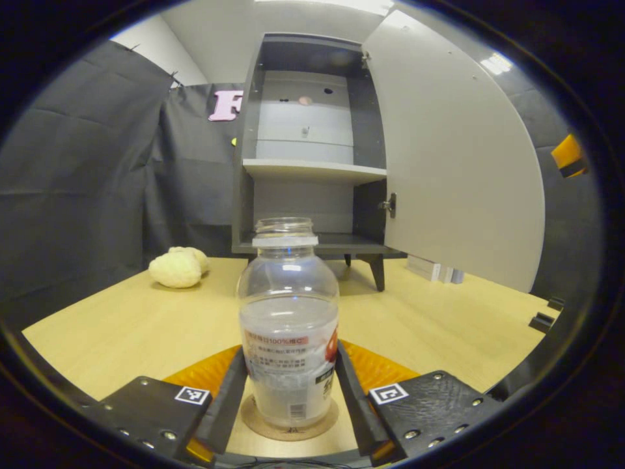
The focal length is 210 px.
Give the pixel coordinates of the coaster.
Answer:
[291,434]

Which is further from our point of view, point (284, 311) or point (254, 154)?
point (254, 154)

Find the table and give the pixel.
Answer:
[129,332]

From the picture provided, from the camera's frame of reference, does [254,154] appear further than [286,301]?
Yes

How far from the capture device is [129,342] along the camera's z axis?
0.606ft

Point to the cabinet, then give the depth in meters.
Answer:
(311, 150), 0.715 meters

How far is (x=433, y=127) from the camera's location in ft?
0.923

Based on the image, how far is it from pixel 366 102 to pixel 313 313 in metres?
0.731

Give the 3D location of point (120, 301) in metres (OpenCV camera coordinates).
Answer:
(-0.424, 0.176, 0.292)

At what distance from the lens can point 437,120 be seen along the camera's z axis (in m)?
0.266

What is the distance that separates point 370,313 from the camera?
0.398 m

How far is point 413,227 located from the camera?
372 millimetres

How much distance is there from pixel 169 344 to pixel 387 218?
0.523m

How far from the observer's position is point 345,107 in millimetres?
712

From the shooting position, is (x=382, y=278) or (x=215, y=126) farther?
(x=215, y=126)

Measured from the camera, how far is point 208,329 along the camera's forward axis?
292 millimetres

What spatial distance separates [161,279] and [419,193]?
63.1 cm

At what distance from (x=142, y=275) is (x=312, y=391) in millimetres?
666

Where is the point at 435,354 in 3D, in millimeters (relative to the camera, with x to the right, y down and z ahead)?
(207, 212, 238)

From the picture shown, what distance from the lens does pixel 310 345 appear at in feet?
0.317
